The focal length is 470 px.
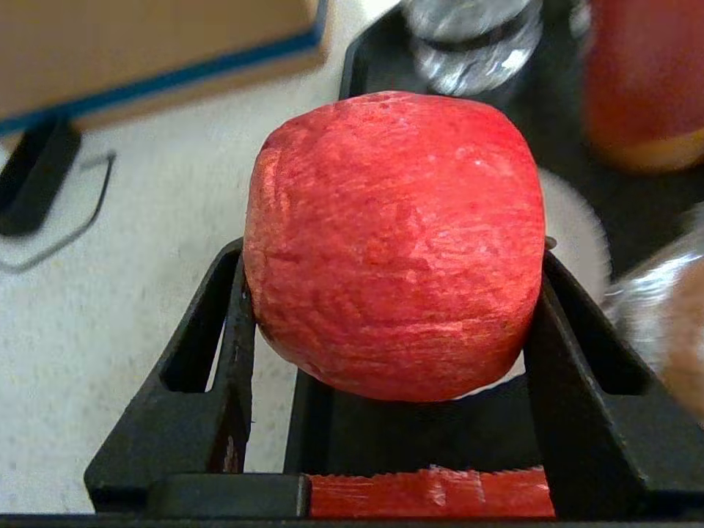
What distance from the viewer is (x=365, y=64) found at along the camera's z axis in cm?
30.2

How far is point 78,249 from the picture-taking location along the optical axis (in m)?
0.287

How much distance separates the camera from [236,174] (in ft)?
0.934

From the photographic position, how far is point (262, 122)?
1.009 feet

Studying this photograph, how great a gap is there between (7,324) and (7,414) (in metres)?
0.061

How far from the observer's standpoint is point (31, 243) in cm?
30.4

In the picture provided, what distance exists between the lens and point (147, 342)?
0.761ft

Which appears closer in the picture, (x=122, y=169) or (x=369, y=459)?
(x=369, y=459)

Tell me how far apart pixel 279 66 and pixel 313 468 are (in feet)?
0.858

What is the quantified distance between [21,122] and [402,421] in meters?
0.365

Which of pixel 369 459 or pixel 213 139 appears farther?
pixel 213 139

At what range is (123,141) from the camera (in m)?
0.339

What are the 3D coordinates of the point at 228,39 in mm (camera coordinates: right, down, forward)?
(-81, -148, 310)

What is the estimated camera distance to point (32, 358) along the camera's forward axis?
0.810ft

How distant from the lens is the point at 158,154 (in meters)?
0.318

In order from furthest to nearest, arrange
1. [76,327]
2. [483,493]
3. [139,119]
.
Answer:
[139,119]
[76,327]
[483,493]

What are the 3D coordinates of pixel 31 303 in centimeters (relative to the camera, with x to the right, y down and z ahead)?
(-18.7, 2.3, 27.1)

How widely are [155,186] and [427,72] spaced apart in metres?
0.181

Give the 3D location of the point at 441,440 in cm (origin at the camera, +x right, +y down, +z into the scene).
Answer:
(3.2, 6.2, 16.7)

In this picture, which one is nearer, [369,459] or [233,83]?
[369,459]

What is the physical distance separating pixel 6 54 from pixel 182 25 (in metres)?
0.122

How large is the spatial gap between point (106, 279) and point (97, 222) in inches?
2.03

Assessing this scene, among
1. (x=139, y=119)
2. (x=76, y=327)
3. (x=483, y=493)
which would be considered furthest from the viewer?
(x=139, y=119)
